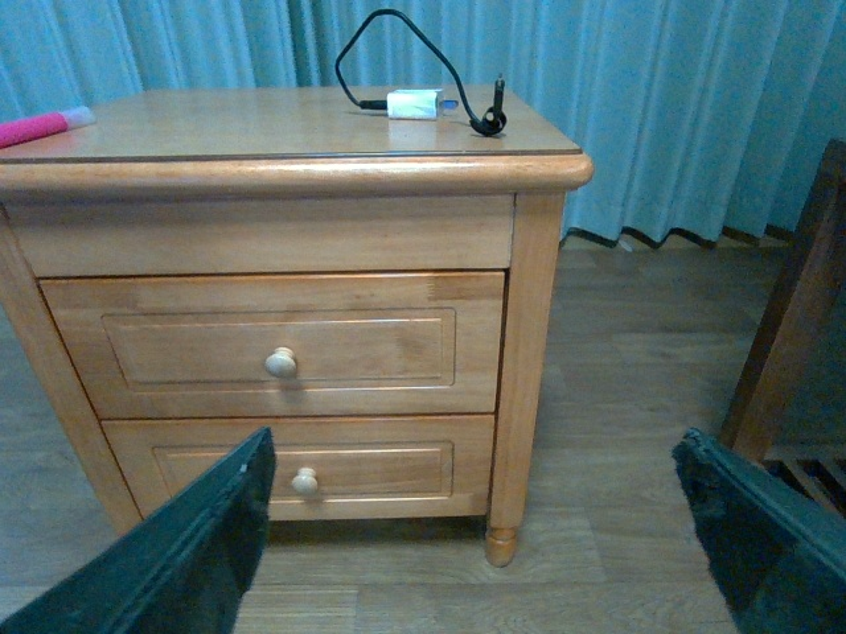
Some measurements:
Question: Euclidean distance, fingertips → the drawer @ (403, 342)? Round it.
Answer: Around 14 inches.

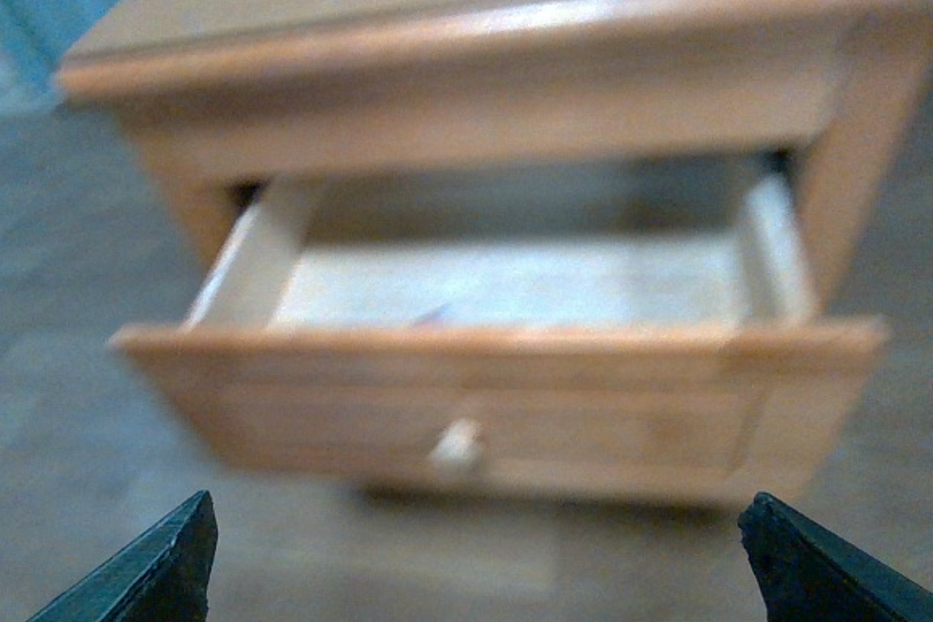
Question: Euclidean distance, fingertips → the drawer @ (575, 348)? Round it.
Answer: Around 8 inches.

